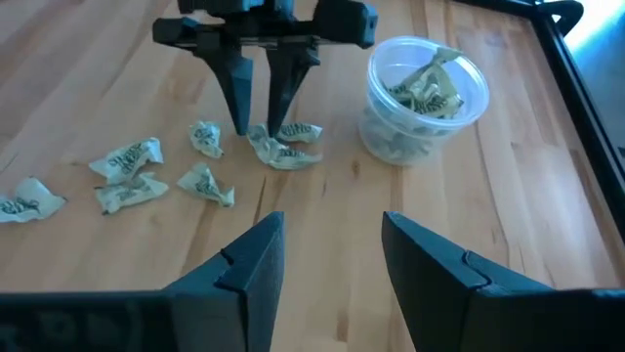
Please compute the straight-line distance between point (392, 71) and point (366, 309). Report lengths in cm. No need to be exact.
approximately 21 cm
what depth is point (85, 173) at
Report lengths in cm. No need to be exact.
approximately 27 cm
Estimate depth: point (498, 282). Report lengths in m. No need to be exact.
approximately 0.06 m
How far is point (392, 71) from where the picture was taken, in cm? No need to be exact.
approximately 31 cm
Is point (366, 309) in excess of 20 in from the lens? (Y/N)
N
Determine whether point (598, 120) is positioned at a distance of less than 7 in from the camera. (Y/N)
N
